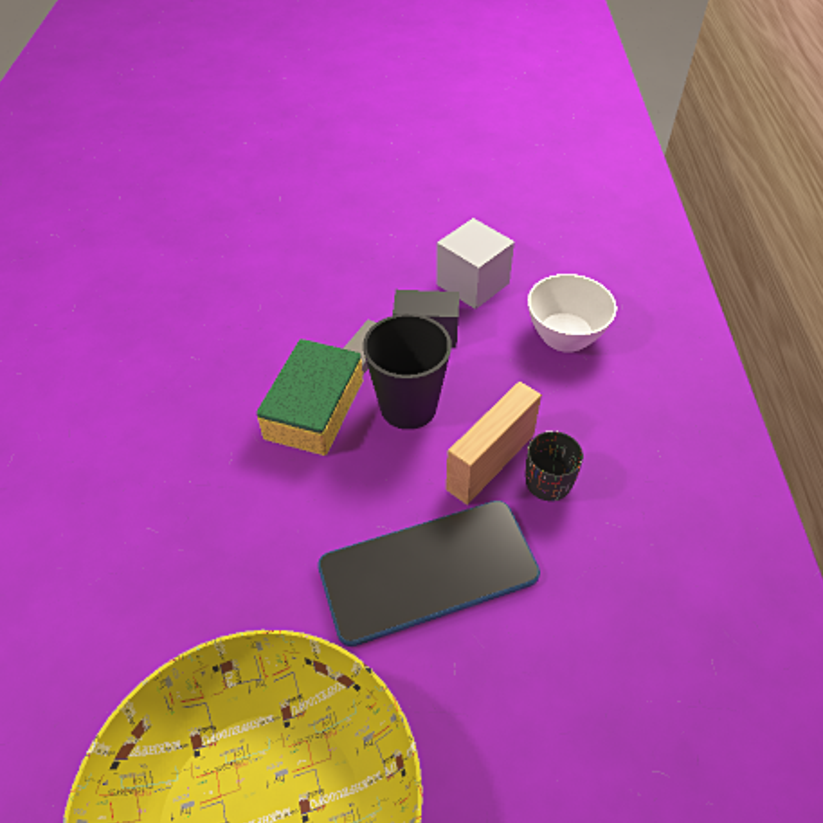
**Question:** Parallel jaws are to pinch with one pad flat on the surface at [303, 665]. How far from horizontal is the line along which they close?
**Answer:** ~37°.

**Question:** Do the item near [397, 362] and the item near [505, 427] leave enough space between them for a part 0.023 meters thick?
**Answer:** Yes.

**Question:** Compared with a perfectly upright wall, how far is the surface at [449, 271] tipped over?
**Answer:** ~0°.

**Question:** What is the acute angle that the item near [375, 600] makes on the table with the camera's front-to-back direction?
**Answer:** ~72°.

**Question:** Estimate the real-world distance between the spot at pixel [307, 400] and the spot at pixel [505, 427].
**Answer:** ~0.172 meters.

